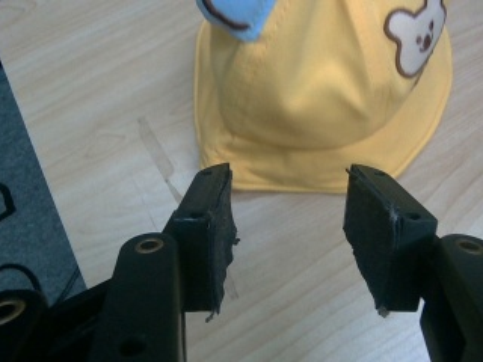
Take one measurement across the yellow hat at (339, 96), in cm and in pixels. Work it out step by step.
Physical span ≈ 18.4 cm
Edge pixels: (195, 96), (447, 96)
Span in the image = 447 − 195 = 252 px
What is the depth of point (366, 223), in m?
0.090
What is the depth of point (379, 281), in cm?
8.1
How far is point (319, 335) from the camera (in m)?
0.195
